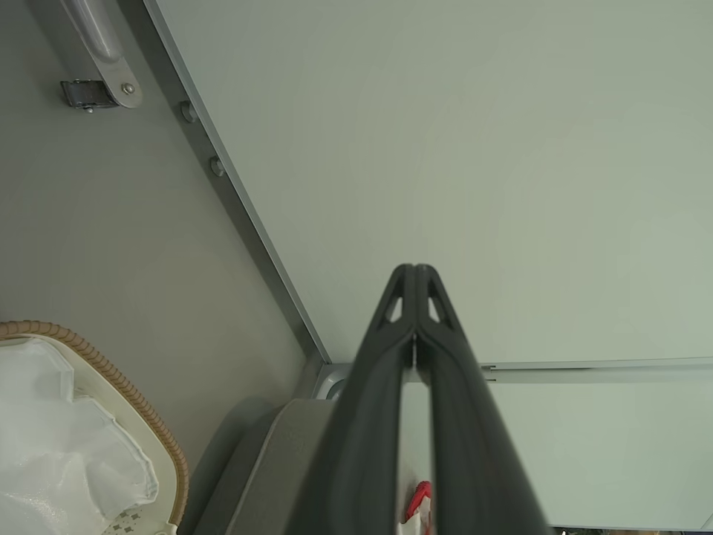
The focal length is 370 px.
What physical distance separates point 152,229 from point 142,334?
16.0cm

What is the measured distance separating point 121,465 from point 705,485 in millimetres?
1488

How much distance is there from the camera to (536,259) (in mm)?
633

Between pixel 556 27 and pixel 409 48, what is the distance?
189 mm

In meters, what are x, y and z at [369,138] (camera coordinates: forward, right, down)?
(0.570, 0.022, -0.205)

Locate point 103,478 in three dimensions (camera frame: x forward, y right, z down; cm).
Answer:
(43.1, -27.9, 23.4)

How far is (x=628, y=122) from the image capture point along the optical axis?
0.449 metres

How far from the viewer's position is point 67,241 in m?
0.489

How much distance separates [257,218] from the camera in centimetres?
73.0

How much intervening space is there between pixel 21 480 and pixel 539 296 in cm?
77.2

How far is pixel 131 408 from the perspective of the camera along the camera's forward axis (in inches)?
15.95

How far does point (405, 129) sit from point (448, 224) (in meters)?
0.183

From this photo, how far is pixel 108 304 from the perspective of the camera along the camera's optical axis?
1.747 feet

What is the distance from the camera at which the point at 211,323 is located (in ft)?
2.325

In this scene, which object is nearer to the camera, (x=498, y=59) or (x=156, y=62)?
(x=498, y=59)

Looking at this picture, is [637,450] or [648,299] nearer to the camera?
[648,299]

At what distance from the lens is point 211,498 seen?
2.028 ft

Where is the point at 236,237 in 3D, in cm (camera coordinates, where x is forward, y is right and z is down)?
(78.9, -24.5, -6.4)

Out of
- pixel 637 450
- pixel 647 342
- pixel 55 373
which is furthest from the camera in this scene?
pixel 637 450

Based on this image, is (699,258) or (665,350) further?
(665,350)

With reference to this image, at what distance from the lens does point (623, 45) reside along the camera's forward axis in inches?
15.62

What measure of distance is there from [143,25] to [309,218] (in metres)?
0.403

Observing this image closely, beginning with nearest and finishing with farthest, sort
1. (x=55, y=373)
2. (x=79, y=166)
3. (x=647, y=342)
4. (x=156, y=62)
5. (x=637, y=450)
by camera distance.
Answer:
(x=55, y=373)
(x=79, y=166)
(x=156, y=62)
(x=647, y=342)
(x=637, y=450)
